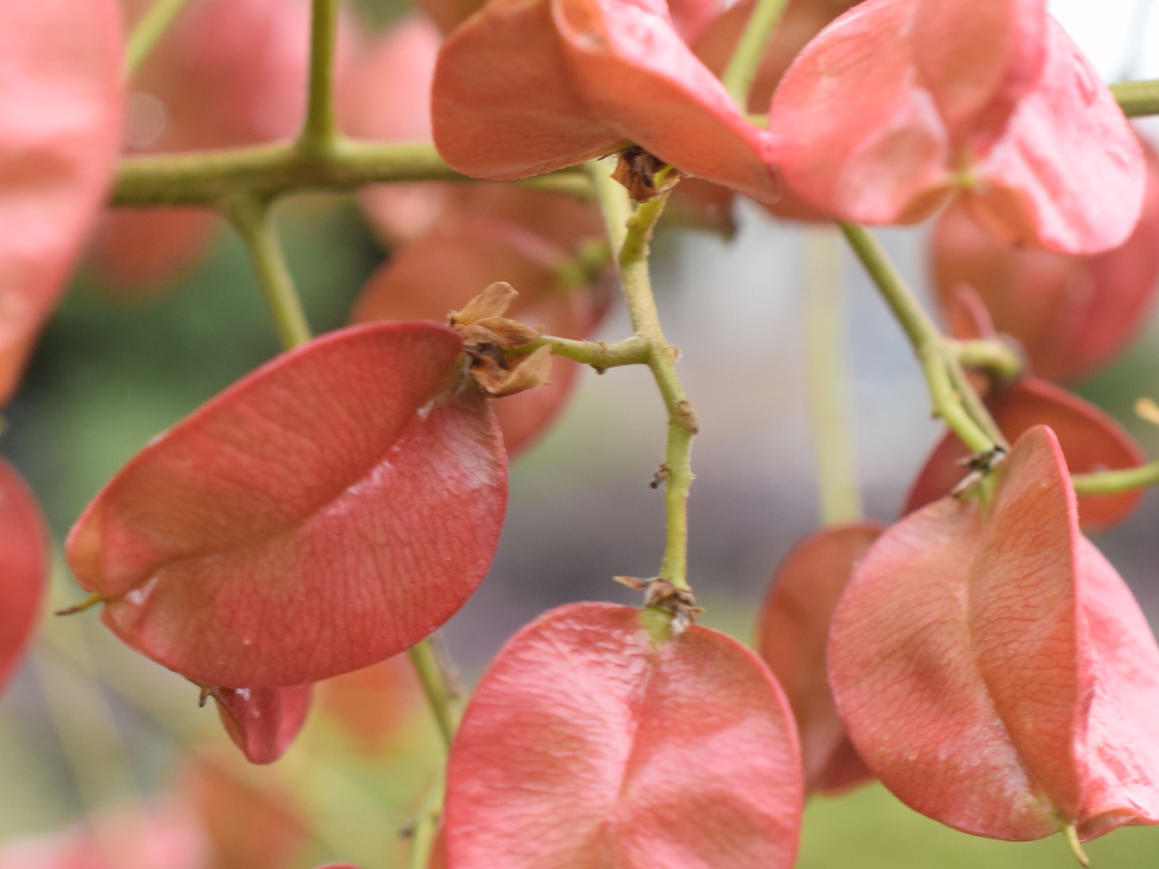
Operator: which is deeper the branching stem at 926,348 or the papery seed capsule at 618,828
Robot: branching stem
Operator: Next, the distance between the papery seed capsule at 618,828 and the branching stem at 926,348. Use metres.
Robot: 0.068
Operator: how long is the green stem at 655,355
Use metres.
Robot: 0.038
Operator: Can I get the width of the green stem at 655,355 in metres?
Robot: 0.003
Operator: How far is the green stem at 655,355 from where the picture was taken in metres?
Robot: 0.178
